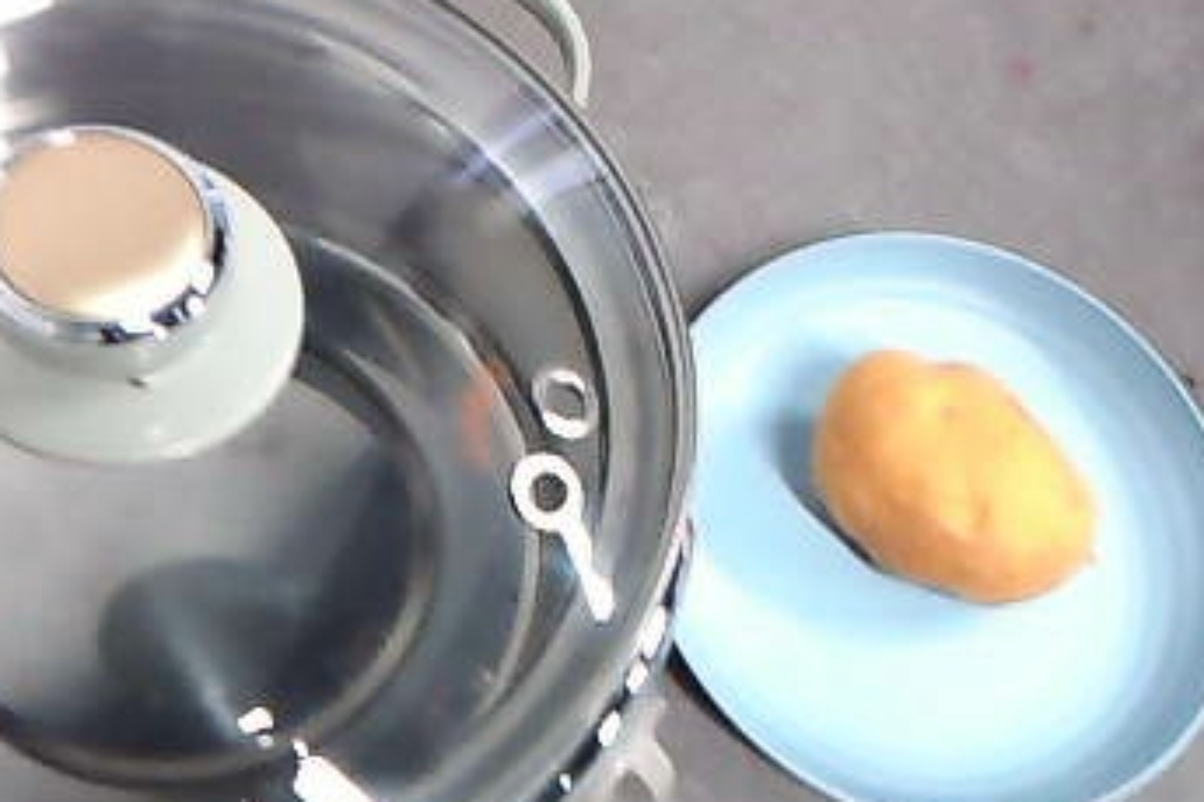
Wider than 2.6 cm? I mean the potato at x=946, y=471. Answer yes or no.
Yes.
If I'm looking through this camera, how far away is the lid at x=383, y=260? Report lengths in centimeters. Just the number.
44.4
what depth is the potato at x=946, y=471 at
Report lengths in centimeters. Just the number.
46.3
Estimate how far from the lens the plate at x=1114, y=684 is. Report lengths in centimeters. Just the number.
50.4
